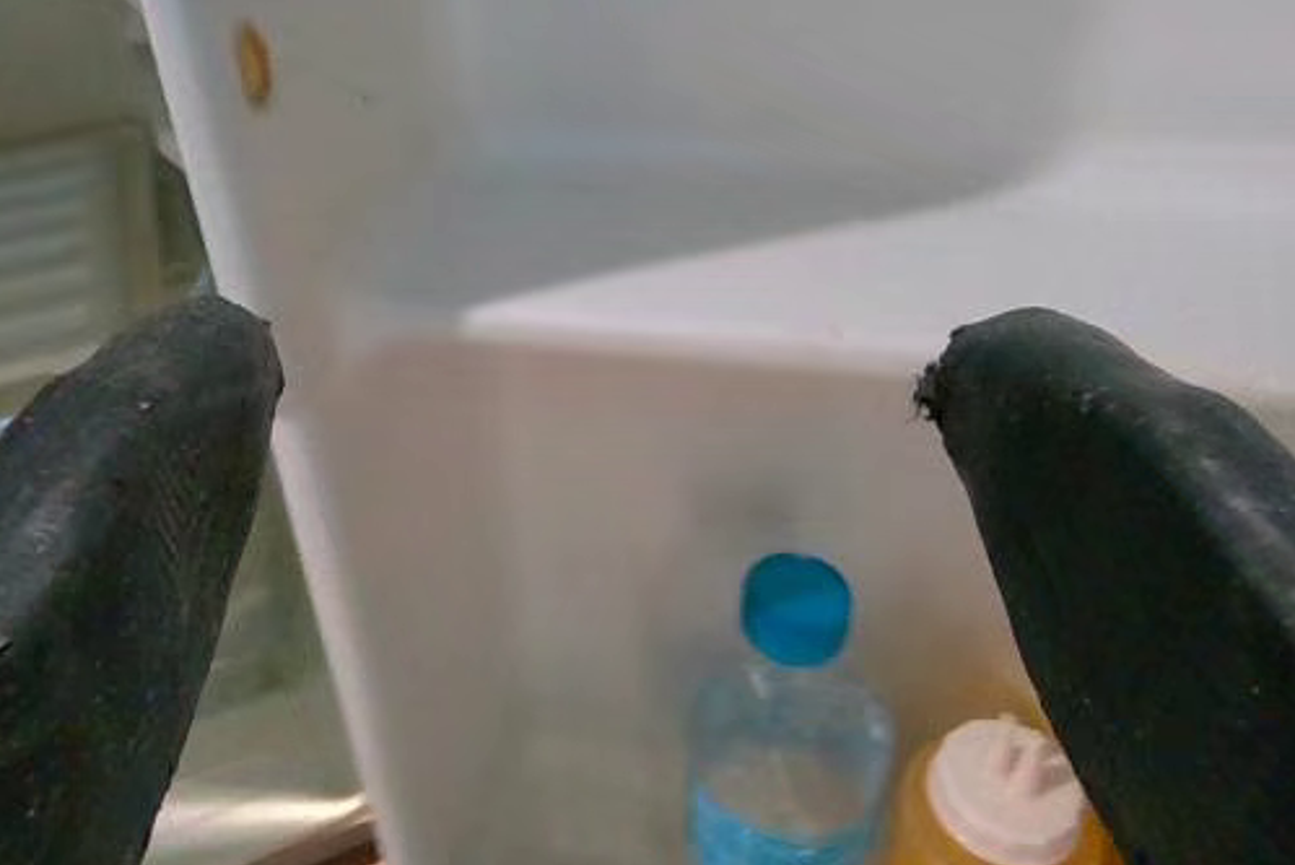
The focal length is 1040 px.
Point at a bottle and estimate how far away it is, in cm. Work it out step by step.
Pixel: (787, 733)
Endpoints: (690, 733), (890, 742)
Span in pixels = √((890 - 690)² + (742 - 733)²) = 200 px
Physical span ≈ 5.1 cm
Depth = focal length · physical span / span in pixels = 1040 · 5.1 / 200 = 26.5 cm
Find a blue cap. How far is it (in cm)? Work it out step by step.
Pixel: (795, 609)
Endpoints: (743, 610), (849, 610)
Span in pixels = 849 - 743 = 106 px
Physical span ≈ 2.5 cm
Depth = focal length · physical span / span in pixels = 1040 · 2.5 / 106 = 24.5 cm
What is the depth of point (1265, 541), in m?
0.062
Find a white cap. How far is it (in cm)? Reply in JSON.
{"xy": [1008, 798], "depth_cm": 25.0}
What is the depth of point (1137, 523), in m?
0.071
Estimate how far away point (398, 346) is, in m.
0.188
